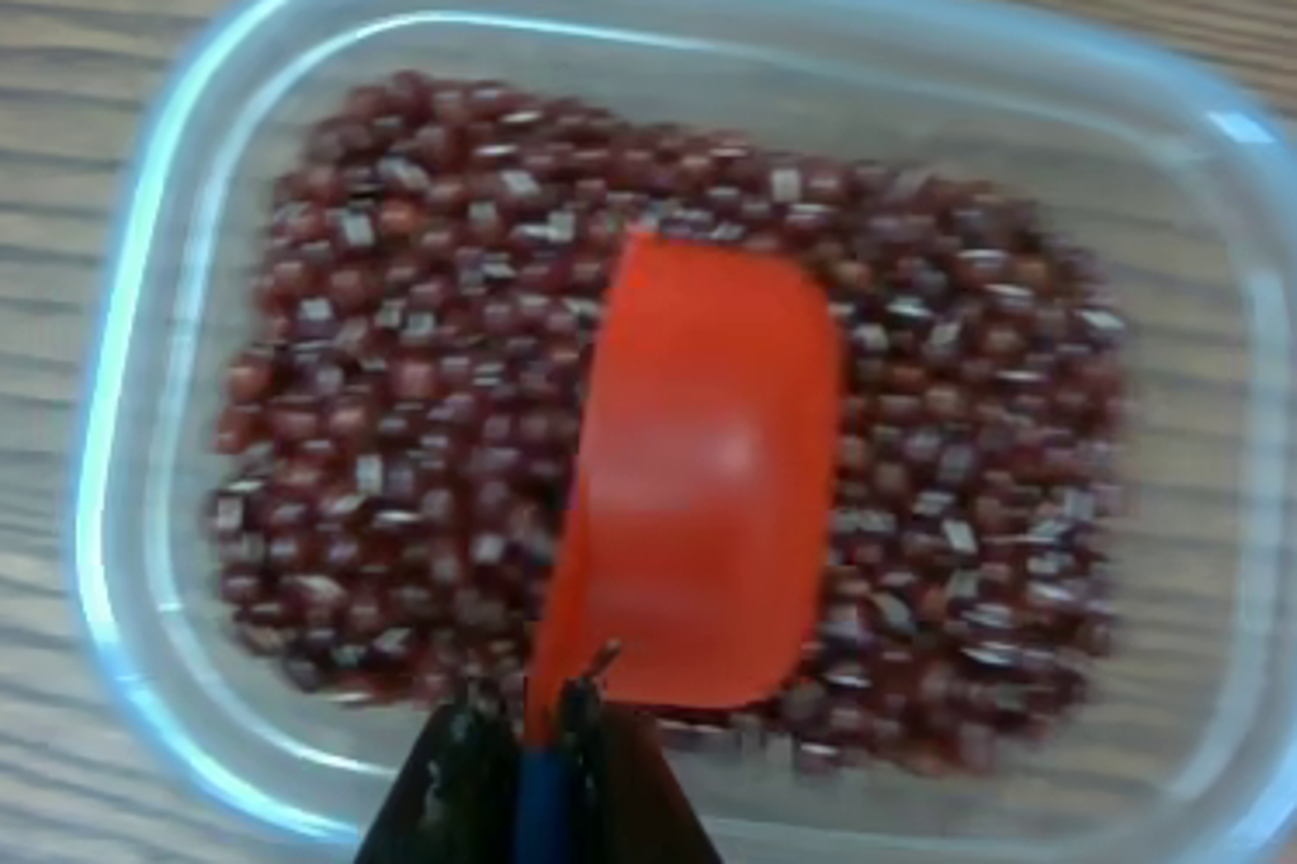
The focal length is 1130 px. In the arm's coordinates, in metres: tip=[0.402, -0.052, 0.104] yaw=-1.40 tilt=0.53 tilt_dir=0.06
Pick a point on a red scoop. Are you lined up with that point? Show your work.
Red scoop: pixel (684, 477)
Going straight down, the gripper lands at: (539, 643)
Error right in the image ≈ 0.015 m
Error up in the image ≈ 0.024 m
Image right, in the arm's axes = (cos(yaw), sin(yaw)) = (cos(-1.40), sin(-1.40)) = (0.170, -0.985)
Image up, in the arm's axes = (-sin(yaw), cos(yaw)) = (0.985, 0.170)
Move = error right × image right + error up × image up = 0.015 × (0.170, -0.985) + 0.024 × (0.985, 0.170) = (0.026, -0.011) m
Target = tip + move = (0.402, -0.052) + (0.026, -0.011) = (0.428, -0.063) m
Distance to move = √(0.026² + (-0.011)²) = 0.028 m
Lined up (within 0.02 m)? 0.028 ≥ 0.02, so no
